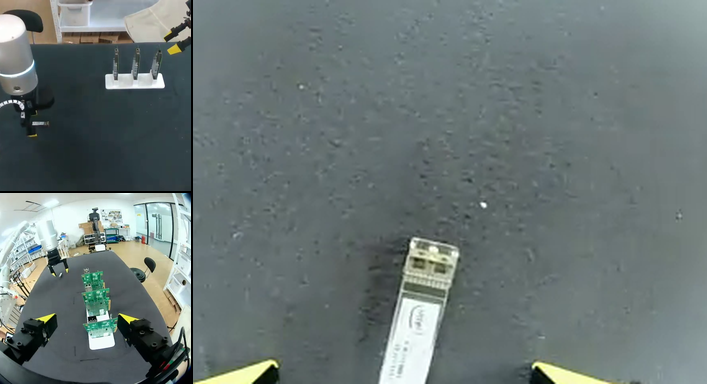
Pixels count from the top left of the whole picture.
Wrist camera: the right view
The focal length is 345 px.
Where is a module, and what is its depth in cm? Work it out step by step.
Pixel: (416, 327)
Endpoints: (391, 323), (437, 334)
Span in pixels = √((437 - 391)² + (334 - 323)²) = 47 px
Actual span ≈ 1.3 cm
Distance from the camera = focal length × actual span / span in pixels = 345 × 1.3 / 47 = 9.5 cm
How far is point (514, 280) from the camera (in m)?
0.103
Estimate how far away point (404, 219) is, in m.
0.103
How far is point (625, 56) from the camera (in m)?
0.101
